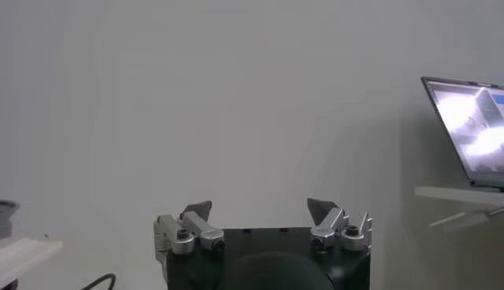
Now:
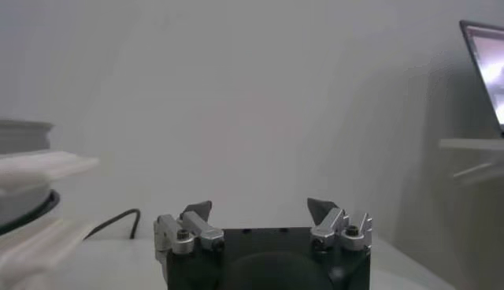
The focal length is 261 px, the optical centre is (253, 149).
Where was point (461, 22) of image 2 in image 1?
[422, 78]
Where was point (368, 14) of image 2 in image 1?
[338, 72]
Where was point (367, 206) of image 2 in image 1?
hidden
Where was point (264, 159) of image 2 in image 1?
[245, 214]
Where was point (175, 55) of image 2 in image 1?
[154, 114]
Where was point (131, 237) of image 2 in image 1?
out of view
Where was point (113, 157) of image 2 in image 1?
[88, 218]
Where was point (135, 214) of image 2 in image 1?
[110, 280]
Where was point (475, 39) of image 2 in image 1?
[436, 92]
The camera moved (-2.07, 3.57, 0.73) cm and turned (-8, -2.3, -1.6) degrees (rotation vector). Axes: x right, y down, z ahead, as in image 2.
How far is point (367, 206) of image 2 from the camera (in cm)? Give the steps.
In image 1: hidden, so can't triangulate
Estimated depth ≈ 56.7 cm
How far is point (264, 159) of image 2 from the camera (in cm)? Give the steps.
In image 1: (245, 214)
Lens distortion: small
With the camera's turn undone = (245, 214) rotated by (8, 2.3, 1.6) degrees = (254, 176)
Shift in y = 176 - 159 = 17 px
Pixels from centre = 176 - 149 = 27 px
Depth = (focal length × move down - pixels from centre × move ahead) / shift = (261 × 3.57 - 27 × 0.73) / 17 = (931.77 - 19.71) / 17 = 912.06 / 17 = 53.7 cm
